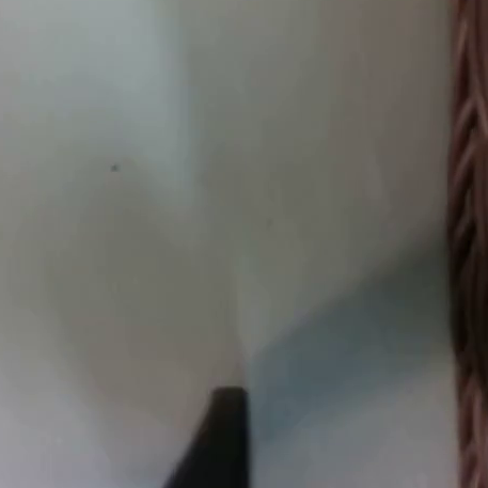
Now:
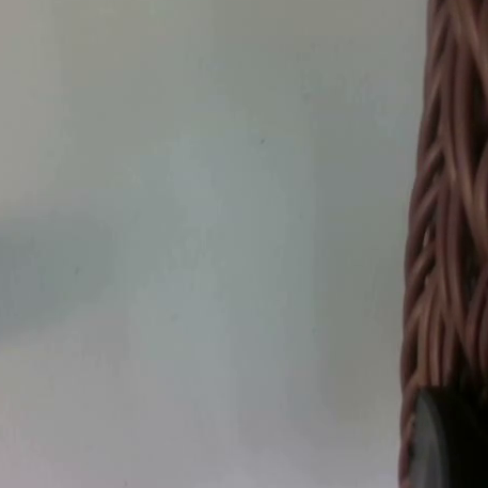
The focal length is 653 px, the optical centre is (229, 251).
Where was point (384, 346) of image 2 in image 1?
out of view
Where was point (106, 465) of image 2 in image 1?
out of view
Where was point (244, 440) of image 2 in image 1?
out of view
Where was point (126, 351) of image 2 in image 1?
out of view
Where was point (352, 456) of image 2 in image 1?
out of view
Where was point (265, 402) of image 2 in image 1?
out of view
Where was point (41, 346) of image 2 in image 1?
out of view
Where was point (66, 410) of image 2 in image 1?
out of view
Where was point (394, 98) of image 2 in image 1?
out of view
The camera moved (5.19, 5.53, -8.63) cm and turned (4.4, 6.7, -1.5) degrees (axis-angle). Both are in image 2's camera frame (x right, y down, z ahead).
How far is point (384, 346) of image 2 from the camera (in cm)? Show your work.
In image 1: out of view, so can't triangulate
Depth: about 27.8 cm
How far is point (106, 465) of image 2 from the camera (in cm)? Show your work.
In image 1: out of view, so can't triangulate
Depth: about 23.5 cm
